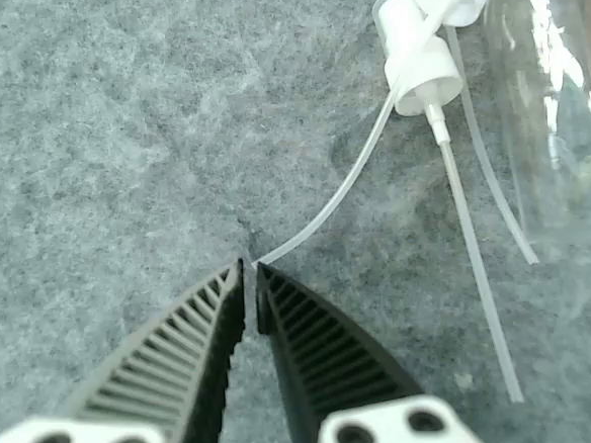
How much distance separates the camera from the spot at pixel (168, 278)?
approx. 6.0 inches
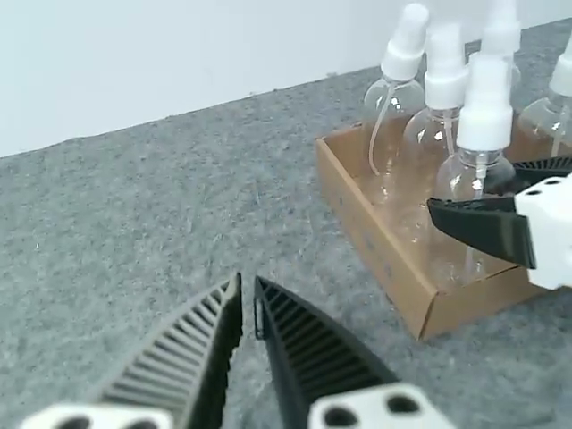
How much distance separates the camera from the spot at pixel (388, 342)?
approx. 10.3 inches
